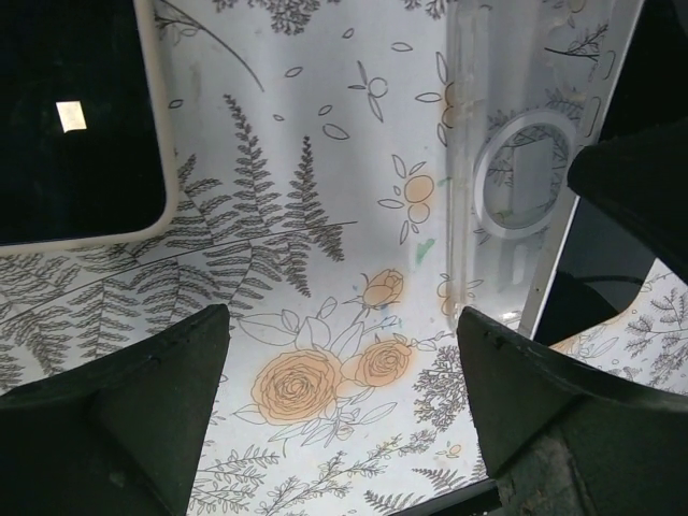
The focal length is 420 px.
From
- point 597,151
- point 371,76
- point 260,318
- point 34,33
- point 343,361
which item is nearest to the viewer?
point 34,33

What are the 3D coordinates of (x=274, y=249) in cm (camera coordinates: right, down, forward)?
(-2.6, -0.4, 15.4)

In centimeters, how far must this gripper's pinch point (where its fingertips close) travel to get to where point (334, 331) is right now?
3.1

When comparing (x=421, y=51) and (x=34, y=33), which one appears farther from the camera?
(x=421, y=51)

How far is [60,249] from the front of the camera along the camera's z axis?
4.67 inches

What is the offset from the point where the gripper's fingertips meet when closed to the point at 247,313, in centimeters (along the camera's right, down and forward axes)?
(-3.6, 0.0, 1.1)

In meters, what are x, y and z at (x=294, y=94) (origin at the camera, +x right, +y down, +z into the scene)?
(-0.017, -0.054, 0.134)

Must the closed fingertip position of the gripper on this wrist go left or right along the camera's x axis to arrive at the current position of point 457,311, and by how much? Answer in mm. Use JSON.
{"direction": "right", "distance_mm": 54}

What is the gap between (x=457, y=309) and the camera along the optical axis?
0.195m

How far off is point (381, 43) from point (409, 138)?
1.32 inches

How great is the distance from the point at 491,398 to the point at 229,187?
0.103m

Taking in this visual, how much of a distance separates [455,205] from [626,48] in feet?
0.252

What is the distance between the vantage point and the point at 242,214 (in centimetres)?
14.4

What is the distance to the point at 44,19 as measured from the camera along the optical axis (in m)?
0.097

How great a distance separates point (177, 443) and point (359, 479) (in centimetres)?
14.7

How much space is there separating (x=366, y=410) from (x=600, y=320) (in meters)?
0.113

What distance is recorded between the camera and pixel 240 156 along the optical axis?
5.38 inches

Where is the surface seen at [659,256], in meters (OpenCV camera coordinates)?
(0.082, -0.001, 0.109)

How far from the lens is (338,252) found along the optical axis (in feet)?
0.536

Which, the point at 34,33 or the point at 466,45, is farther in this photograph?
the point at 466,45

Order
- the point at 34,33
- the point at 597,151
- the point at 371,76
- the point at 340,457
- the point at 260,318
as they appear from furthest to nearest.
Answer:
the point at 340,457, the point at 260,318, the point at 371,76, the point at 597,151, the point at 34,33

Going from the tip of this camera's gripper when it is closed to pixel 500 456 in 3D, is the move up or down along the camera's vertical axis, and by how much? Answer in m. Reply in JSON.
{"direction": "down", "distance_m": 0.031}

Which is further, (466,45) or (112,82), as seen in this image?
(466,45)

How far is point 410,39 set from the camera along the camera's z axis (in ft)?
0.460

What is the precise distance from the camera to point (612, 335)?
25.1 cm

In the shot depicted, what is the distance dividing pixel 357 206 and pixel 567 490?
0.359 ft

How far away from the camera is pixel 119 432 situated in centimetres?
7.9
